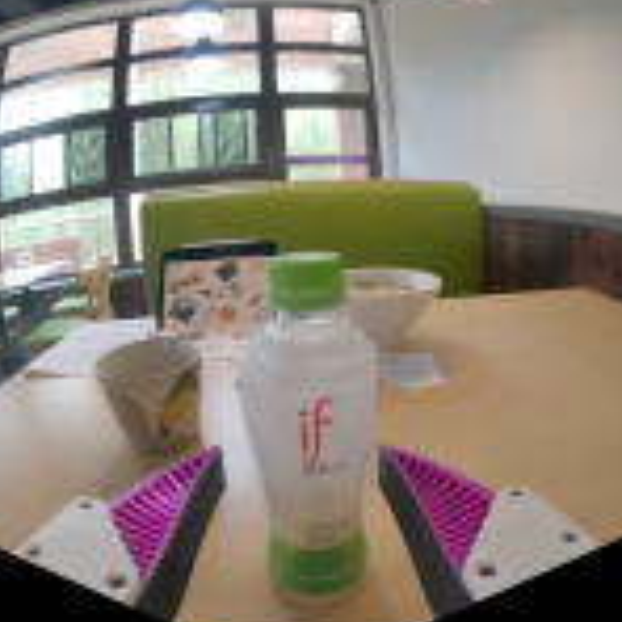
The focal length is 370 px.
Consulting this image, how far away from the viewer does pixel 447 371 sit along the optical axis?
0.45 meters

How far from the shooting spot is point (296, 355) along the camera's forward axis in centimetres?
13.7

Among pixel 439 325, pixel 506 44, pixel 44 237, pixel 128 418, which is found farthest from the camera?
pixel 44 237

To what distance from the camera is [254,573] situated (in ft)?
0.60

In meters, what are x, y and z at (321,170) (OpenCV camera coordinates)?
(0.100, -1.260, 3.132)

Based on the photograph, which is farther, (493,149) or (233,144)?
(233,144)

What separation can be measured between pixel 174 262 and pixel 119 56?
10.108 feet

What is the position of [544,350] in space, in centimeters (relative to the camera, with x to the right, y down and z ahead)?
(35.8, 6.1, 47.9)

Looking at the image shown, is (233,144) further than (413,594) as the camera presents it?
Yes

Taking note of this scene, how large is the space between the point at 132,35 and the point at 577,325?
3761 mm

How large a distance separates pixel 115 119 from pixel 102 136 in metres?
0.18

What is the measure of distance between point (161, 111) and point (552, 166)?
295.7 cm

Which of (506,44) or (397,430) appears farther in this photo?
(506,44)

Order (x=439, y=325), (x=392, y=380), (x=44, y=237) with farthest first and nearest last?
(x=44, y=237) > (x=439, y=325) > (x=392, y=380)

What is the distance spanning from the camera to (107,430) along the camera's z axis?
34.0 cm

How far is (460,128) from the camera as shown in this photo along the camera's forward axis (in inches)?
70.37

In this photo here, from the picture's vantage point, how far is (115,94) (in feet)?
8.12

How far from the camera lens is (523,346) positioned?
502 mm

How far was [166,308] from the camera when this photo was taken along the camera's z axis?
2.243 feet

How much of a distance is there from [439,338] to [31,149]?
11.659 ft

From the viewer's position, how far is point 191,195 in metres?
1.21

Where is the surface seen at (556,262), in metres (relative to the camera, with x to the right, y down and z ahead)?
(0.770, -0.149, 0.954)

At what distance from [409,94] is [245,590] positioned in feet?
9.59
